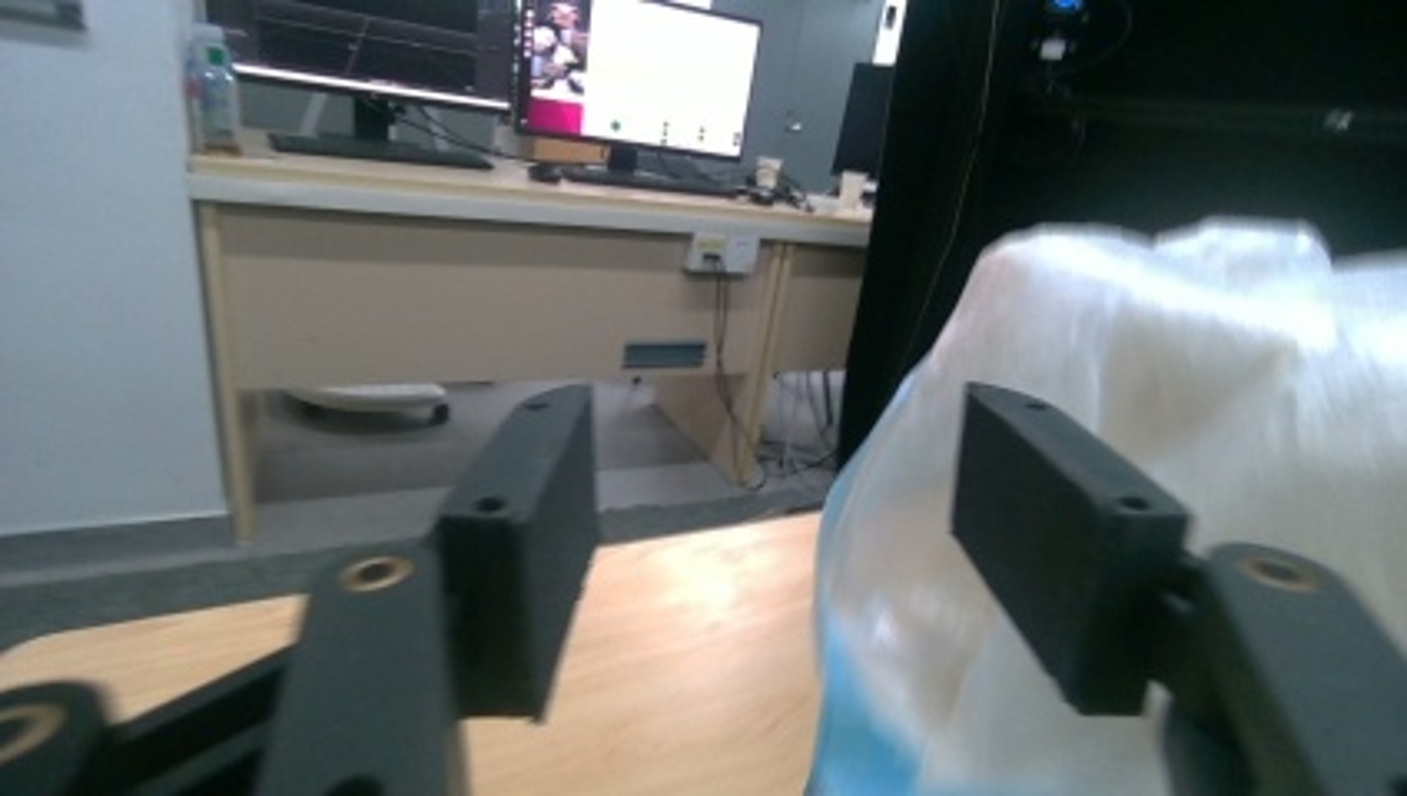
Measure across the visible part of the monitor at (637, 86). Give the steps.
Real size ≈ 58.3 cm
Edges: (520, 81), (752, 91)
Apparent size = √((752 − 520)² + (91 − 81)²) = 232 px
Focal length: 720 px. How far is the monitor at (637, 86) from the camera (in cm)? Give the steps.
Distance = focal length × real size / apparent size = 720 × 58.3 / 232 = 180.9 cm
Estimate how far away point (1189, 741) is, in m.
0.062
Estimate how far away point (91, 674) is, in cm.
37.9
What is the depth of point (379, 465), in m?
1.722
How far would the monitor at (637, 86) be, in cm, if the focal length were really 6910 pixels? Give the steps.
Distance = focal length × real size / apparent size = 6910 × 58.3 / 232 = 1736.4 cm
